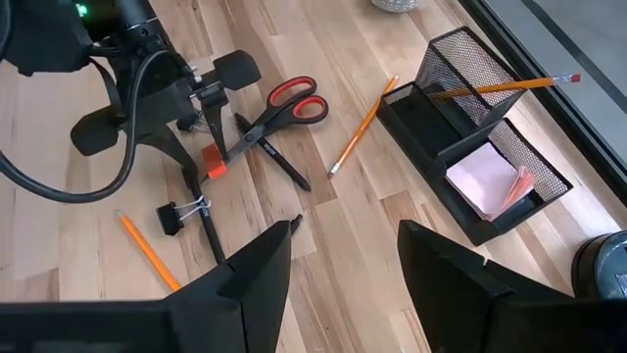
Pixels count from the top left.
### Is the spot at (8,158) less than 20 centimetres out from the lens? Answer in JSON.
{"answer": false}

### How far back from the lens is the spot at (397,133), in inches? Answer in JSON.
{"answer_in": 15.4}

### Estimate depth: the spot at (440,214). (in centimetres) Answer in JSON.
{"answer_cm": 36.4}

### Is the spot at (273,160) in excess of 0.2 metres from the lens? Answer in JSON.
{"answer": true}

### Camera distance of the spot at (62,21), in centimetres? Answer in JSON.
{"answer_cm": 20.3}

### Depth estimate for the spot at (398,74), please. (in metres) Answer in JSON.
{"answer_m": 0.449}

